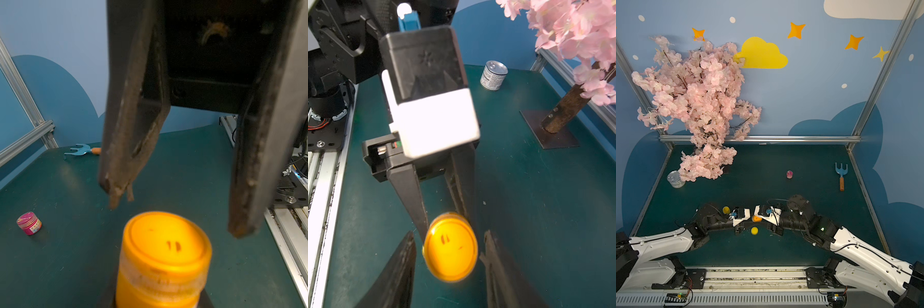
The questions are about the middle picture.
The range from the camera to the lid @ (449, 247) is 102 mm.
The lid @ (449, 247) has a width of 33 mm.
